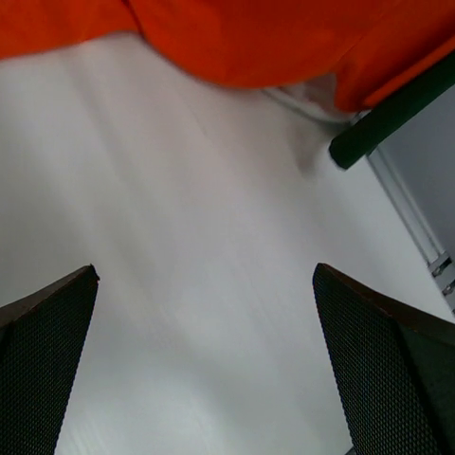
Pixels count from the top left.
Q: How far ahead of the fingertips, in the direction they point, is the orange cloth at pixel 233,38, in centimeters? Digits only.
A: 35.2
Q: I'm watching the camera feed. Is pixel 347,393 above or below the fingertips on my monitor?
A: below
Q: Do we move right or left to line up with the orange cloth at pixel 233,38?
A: right
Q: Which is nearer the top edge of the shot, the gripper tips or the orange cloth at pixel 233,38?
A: the orange cloth at pixel 233,38
